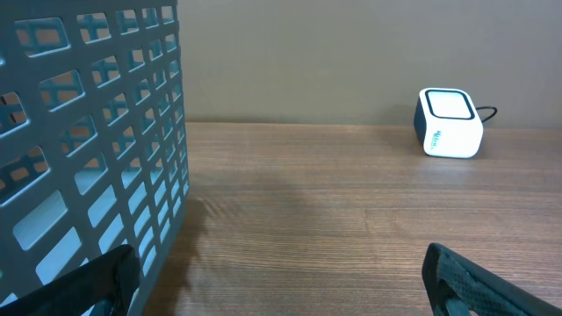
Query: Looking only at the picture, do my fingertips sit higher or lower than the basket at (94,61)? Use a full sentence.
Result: In the picture, the fingertips appear lower than the basket at (94,61).
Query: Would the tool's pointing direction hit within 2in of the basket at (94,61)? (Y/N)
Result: N.
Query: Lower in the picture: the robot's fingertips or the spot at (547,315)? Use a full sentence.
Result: The spot at (547,315) is lower in the picture.
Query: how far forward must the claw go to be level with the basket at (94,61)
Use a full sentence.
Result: Along the gripper's pointing direction, the basket at (94,61) lies ahead of the fingertips by 8.4cm.
